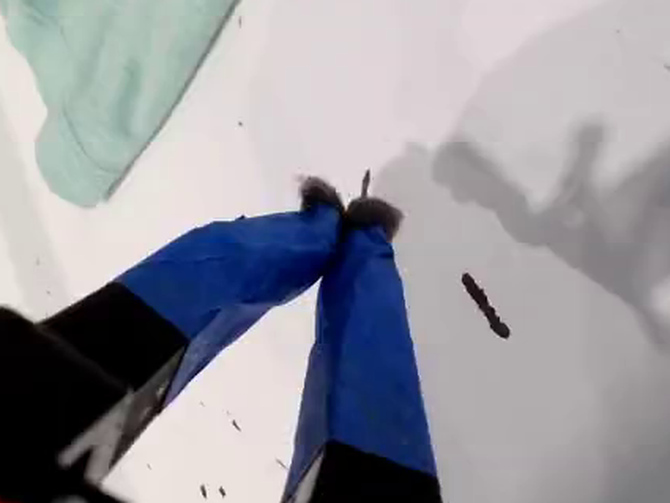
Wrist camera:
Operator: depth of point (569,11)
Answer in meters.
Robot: 0.143 meters.
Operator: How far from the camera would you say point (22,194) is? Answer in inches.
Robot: 12.5 inches.
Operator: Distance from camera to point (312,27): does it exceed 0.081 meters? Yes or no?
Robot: Yes.
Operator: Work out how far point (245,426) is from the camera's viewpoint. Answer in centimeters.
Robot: 21.6 centimeters.
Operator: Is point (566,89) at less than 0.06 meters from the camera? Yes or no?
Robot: No.
